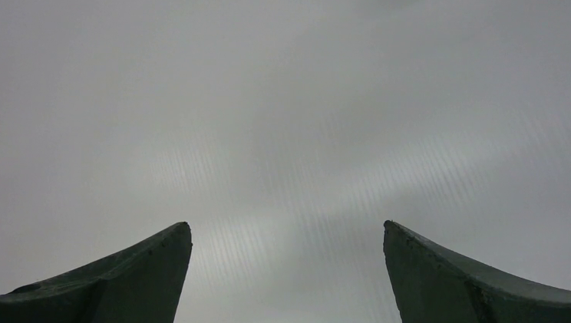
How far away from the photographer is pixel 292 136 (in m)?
0.276

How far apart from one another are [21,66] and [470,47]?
1.555 feet

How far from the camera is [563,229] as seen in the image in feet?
0.681

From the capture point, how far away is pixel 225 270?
0.921 ft

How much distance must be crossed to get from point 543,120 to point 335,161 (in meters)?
0.142

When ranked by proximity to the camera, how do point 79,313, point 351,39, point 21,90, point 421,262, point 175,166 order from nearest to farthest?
point 79,313
point 421,262
point 351,39
point 175,166
point 21,90

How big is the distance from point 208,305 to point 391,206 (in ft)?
0.574

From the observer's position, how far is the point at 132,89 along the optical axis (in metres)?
0.337

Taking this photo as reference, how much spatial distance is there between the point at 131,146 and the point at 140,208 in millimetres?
62

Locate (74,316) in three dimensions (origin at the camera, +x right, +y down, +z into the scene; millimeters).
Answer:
(-43, 32, 67)

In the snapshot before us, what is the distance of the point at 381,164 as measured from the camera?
0.250m

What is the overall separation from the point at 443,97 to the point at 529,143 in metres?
0.064

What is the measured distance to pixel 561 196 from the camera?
210 millimetres

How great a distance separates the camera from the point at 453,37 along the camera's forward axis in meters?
0.244

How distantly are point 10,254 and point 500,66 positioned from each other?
1.661 feet

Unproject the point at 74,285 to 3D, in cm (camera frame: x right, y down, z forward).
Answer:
(-4.8, 2.8, 7.5)

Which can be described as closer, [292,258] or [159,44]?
[292,258]

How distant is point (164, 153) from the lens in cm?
31.5

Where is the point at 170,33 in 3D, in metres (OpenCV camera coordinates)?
(-0.112, -0.125, 0.330)

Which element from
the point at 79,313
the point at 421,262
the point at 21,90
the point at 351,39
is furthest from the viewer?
the point at 21,90

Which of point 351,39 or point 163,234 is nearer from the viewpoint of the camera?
point 163,234

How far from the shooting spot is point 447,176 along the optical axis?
9.20 inches

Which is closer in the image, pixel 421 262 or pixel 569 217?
pixel 421 262
